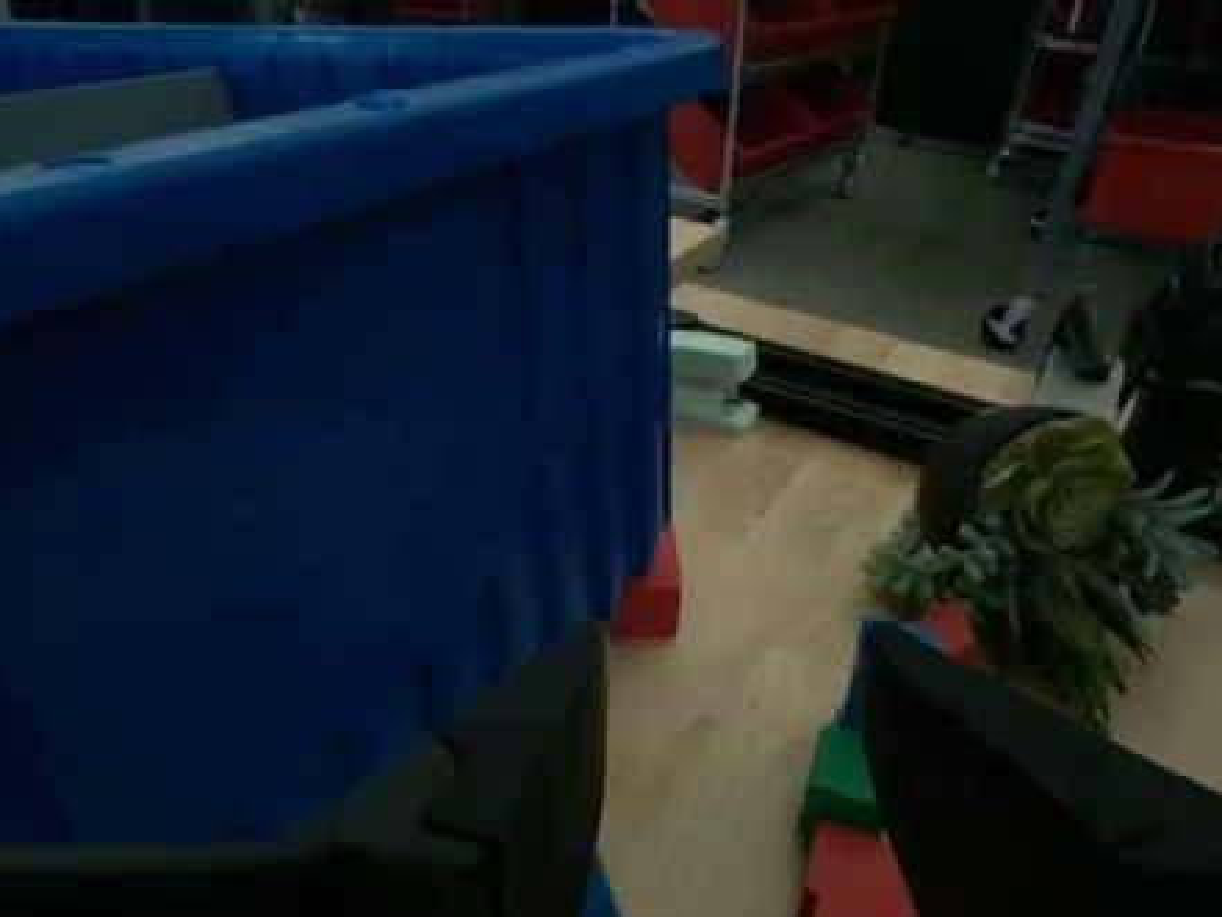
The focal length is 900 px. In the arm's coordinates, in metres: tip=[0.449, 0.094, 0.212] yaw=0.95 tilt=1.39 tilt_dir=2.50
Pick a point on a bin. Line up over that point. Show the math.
Bin: at (433, 472)
Going straight down, the gripper lands: below the picture
Offset right in the picture ~ -0.062 m
Offset up in the picture ~ 0.108 m
Picture right, in the arm's axes = (cos(yaw), sin(yaw)) = (cos(0.95), sin(0.95)) = (0.582, 0.813)
Picture up, in the arm's axes = (-sin(yaw), cos(yaw)) = (-0.813, 0.582)
Move = offset right * picture right + offset up * picture up = -0.062 * (0.582, 0.813) + 0.108 * (-0.813, 0.582) = (-0.124, 0.012) m
New position = tip + move = (0.449, 0.094) + (-0.124, 0.012) = (0.325, 0.106) m
Length of the move = sqrt((-0.124)**2 + 0.012**2) = 0.125 m
Already lined up (within 0.02 m)? 0.125 >= 0.02, so no
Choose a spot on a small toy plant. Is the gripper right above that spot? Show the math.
Small toy plant: at (1057, 541)
Going straight down, the gripper lands: below the picture
Offset right in the picture ~ 0.172 m
Offset up in the picture ~ 0.237 m
Picture right, in the arm's axes = (cos(yaw), sin(yaw)) = (cos(0.95), sin(0.95)) = (0.582, 0.813)
Picture up, in the arm's axes = (-sin(yaw), cos(yaw)) = (-0.813, 0.582)
Move = offset right * picture right + offset up * picture up = 0.172 * (0.582, 0.813) + 0.237 * (-0.813, 0.582) = (-0.093, 0.278) m
New position = tip + move = (0.449, 0.094) + (-0.093, 0.278) = (0.356, 0.372) m
Length of the move = sqrt((-0.093)**2 + 0.278**2) = 0.293 m
Lined up (within 0.02 m)? 0.293 >= 0.02, so no
